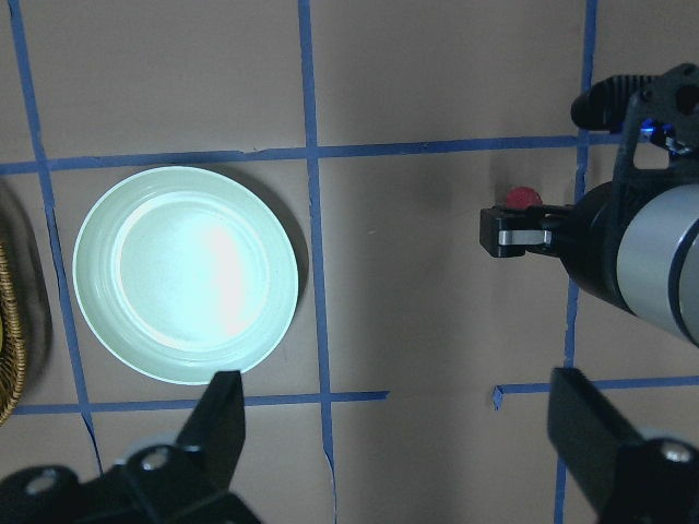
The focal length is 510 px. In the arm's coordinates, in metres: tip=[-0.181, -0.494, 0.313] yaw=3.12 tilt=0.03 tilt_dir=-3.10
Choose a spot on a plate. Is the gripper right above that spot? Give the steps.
Plate: pixel (186, 273)
Spot straight below the gripper: (368, 232)
Error right in the image ≈ -0.167 m
Error up in the image ≈ -0.035 m
Image right, in the arm's axes = (cos(yaw), sin(yaw)) = (cos(3.12), sin(3.12)) = (-1.000, 0.022)
Image up, in the arm's axes = (-sin(yaw), cos(yaw)) = (-0.022, -1.000)
Move = error right * image right + error up * image up = -0.167 * (-1.000, 0.022) + (-0.035) * (-0.022, -1.000) = (0.168, 0.031) m
Goal = tip + move = (-0.181, -0.494) + (0.168, 0.031) = (-0.013, -0.463) m
Length of the move = sqrt(0.168^2 + 0.031^2) = 0.171 m
Lined up (within 0.02 m)? 0.171 >= 0.02, so no
